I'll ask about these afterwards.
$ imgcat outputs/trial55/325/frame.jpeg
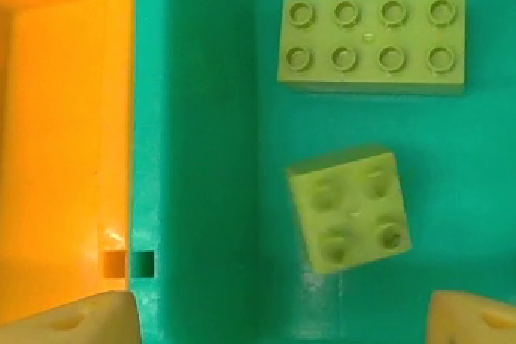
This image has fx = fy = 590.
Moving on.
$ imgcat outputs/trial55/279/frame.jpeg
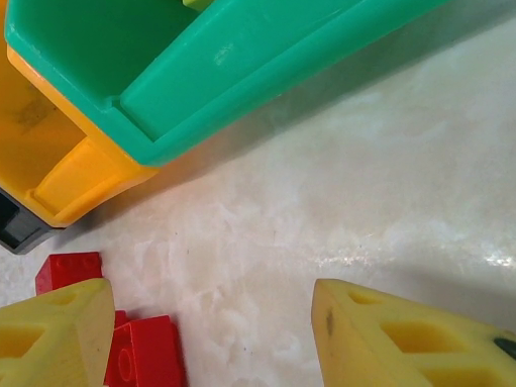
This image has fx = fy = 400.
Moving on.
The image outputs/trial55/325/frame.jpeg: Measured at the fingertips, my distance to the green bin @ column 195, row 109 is 87 mm.
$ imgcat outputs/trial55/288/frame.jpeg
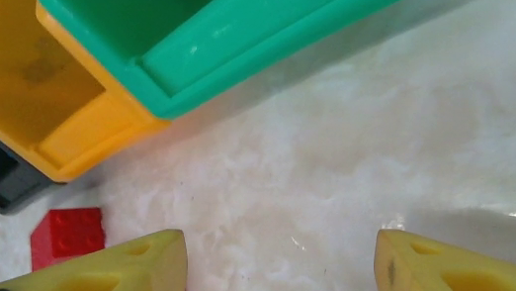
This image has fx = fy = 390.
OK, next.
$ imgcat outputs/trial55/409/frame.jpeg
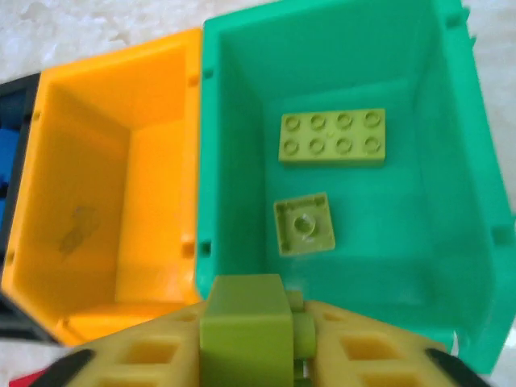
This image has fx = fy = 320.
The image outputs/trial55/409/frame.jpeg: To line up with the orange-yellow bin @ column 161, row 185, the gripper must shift left.
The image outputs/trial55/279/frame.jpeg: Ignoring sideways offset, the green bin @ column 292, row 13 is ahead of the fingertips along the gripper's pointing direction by 22 mm.
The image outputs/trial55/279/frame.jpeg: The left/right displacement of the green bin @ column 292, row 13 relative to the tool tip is 17 mm right.
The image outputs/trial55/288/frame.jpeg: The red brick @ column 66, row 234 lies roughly 201 mm from the fingertips.
